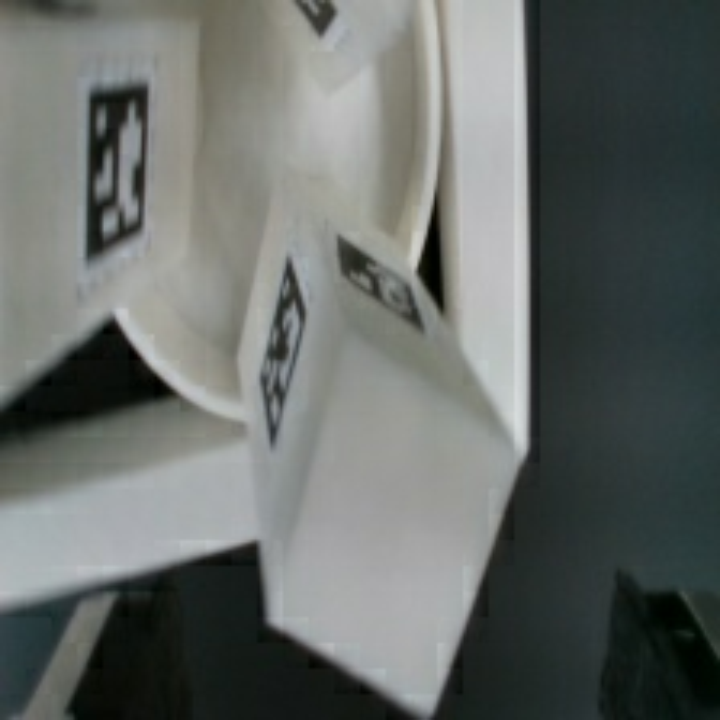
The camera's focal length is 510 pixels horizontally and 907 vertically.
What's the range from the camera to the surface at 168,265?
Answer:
Roughly 13.3 centimetres
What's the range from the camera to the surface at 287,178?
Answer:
Roughly 13.8 centimetres
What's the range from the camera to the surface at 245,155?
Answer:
Roughly 15.9 centimetres
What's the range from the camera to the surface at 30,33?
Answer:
Roughly 7.9 centimetres
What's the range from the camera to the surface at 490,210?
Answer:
Roughly 14.7 centimetres
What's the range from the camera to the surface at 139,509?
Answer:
Roughly 15.8 centimetres
